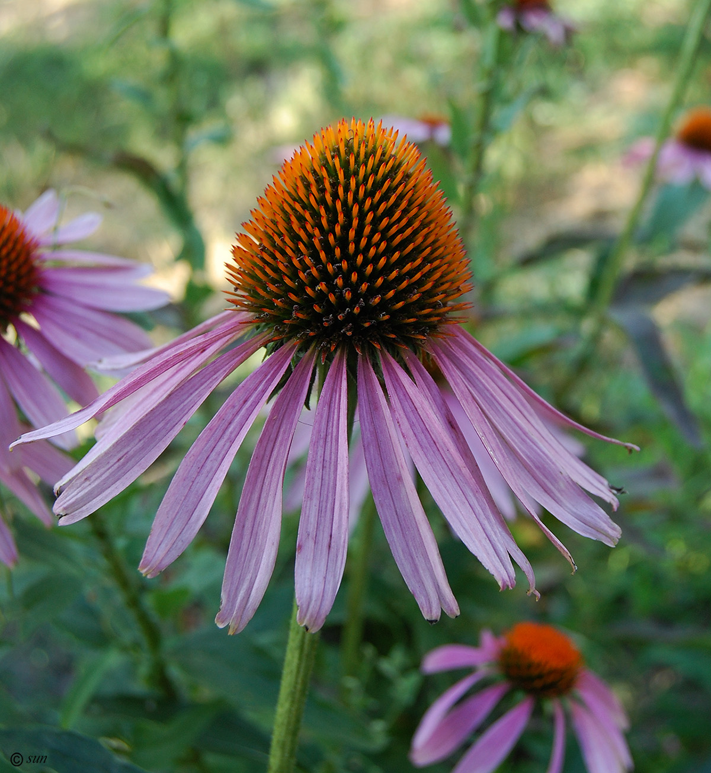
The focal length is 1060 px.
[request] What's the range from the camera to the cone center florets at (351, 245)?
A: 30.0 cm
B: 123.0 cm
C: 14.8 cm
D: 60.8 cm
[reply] C
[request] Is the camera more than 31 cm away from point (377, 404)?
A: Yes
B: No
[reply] B
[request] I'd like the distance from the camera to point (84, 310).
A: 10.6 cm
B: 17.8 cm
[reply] B
